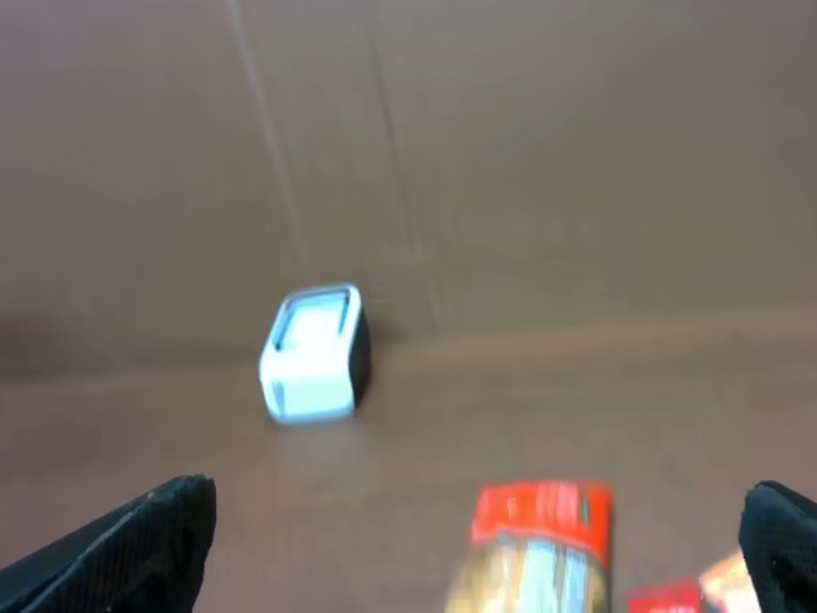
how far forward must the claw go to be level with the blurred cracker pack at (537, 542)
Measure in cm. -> about 14.4 centimetres
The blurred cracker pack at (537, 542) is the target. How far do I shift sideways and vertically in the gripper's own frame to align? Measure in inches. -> right by 1.2 inches, down by 6.6 inches
